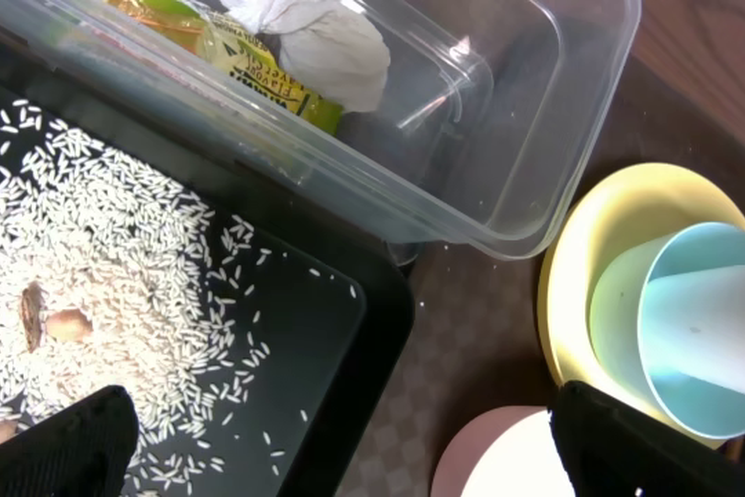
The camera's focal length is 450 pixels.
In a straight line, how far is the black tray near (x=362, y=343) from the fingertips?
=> 14.5 cm
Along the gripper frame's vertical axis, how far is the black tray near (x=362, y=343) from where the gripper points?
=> down: 7.7 cm
